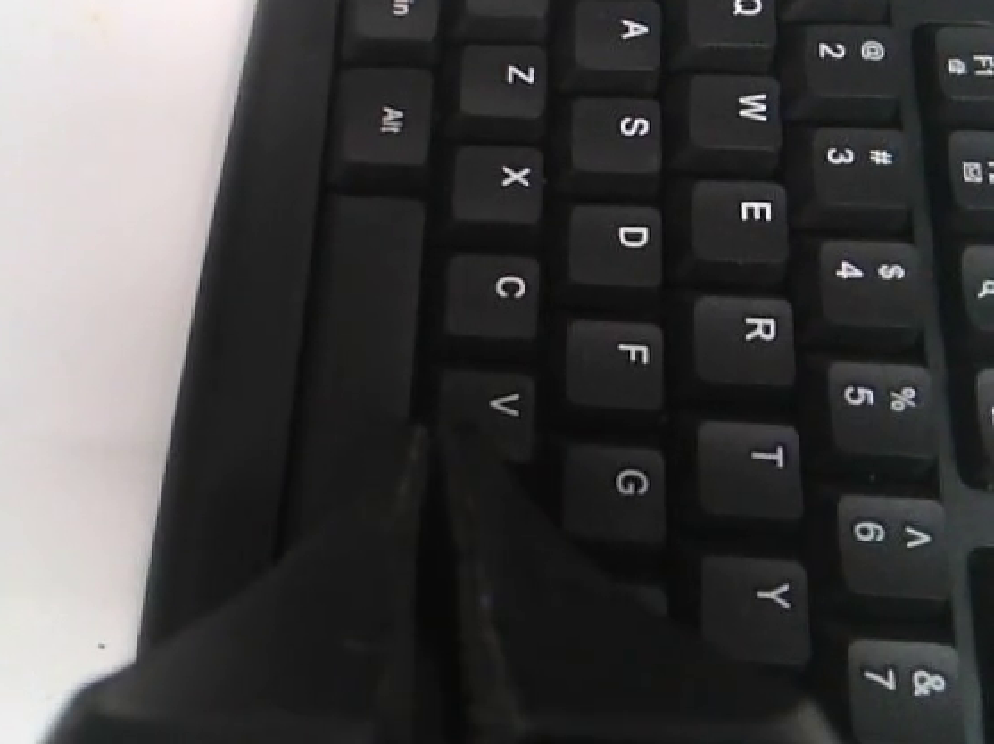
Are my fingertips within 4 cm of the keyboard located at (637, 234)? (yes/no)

No.

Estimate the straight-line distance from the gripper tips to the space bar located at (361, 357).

The space bar located at (361, 357) lies roughly 3.1 cm from the fingertips.

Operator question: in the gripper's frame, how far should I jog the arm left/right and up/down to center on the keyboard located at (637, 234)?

The alignment correction needed for the keyboard located at (637, 234) in the gripper's frame is 3.3 cm to the right and 3.2 cm up.

